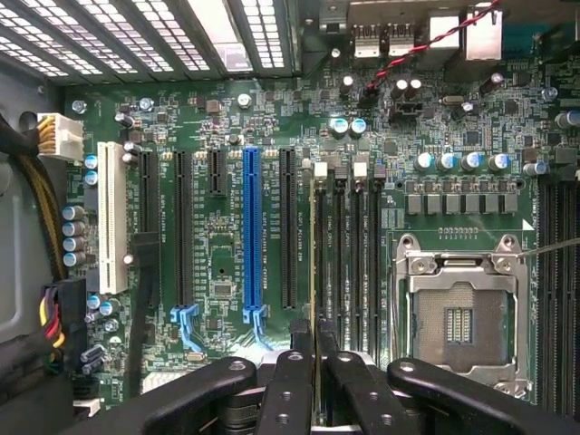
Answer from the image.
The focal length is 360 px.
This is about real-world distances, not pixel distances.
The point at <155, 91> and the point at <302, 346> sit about 7 inches from each other.
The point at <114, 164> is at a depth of 8 inches.
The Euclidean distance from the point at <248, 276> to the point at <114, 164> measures 4 inches.
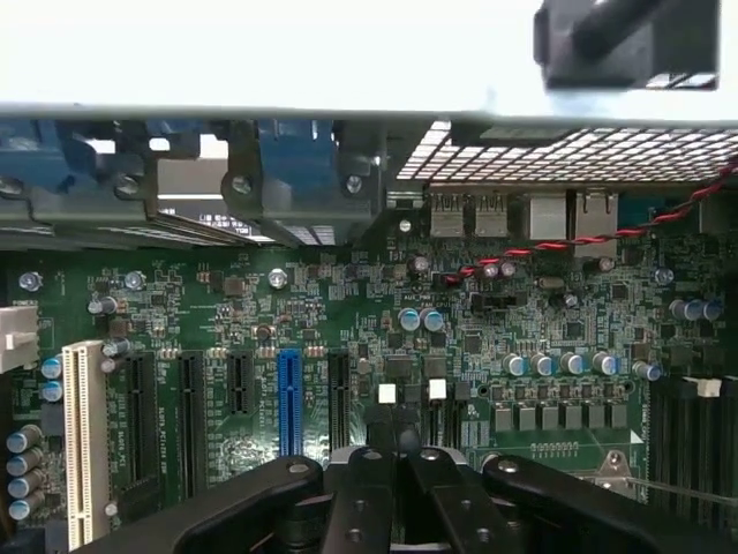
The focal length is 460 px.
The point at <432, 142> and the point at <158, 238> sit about 3 inches from each other.
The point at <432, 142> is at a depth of 4 inches.
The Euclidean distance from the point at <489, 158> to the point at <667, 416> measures 6 inches.
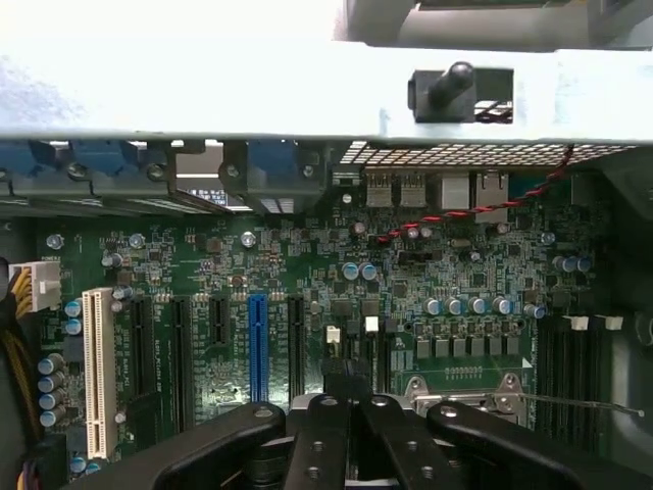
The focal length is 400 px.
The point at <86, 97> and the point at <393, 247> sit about 7 inches from each other.
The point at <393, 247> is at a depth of 9 inches.
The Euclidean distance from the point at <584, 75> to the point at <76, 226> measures 9 inches.
